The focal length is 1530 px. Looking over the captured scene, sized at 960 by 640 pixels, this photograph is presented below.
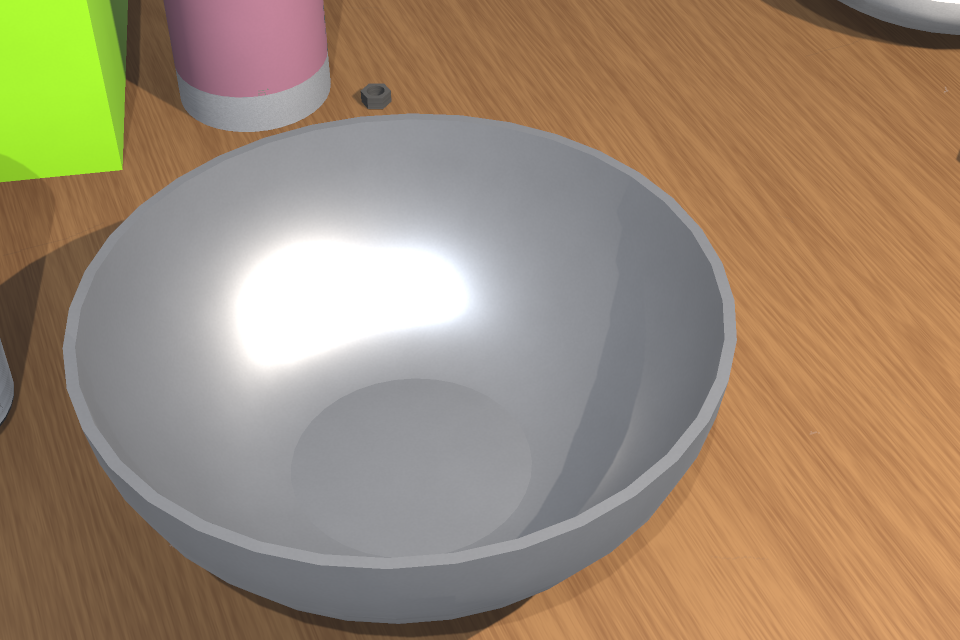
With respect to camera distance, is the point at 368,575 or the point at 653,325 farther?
the point at 653,325

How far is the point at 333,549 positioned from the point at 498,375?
0.255 ft

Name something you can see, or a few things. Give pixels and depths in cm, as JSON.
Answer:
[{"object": "nut", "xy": [376, 96], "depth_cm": 55.8}]

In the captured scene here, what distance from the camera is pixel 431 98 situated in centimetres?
56.5

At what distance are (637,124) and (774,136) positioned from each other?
4.9 centimetres

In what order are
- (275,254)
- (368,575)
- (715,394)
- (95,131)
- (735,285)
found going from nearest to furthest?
(368,575) < (715,394) < (275,254) < (735,285) < (95,131)

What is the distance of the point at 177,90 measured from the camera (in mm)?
571

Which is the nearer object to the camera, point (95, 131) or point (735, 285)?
point (735, 285)

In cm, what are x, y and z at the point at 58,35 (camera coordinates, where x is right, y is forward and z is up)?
(-13.7, 49.7, 9.2)

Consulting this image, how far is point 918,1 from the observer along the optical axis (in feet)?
1.80

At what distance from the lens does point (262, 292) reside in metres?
0.45

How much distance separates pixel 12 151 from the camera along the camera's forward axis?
523mm

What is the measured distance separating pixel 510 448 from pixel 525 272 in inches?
2.22

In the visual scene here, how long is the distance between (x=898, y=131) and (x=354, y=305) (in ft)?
0.71

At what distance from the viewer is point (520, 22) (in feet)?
1.98

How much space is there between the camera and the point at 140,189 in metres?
0.53

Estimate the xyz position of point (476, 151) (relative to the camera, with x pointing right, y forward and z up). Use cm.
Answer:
(-0.1, 44.9, 5.0)

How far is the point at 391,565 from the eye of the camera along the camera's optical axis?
12.78 inches
